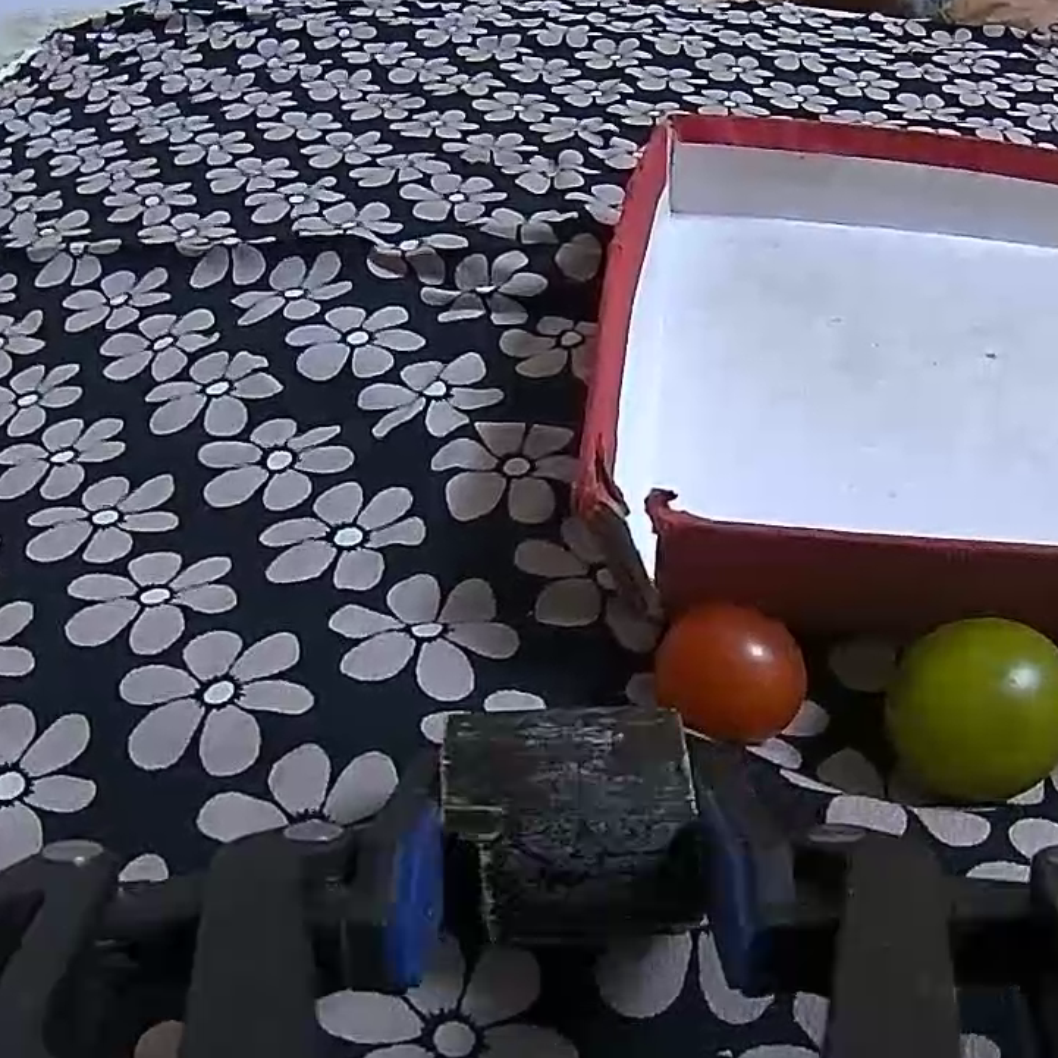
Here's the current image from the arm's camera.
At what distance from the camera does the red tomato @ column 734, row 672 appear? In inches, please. 7.4 inches
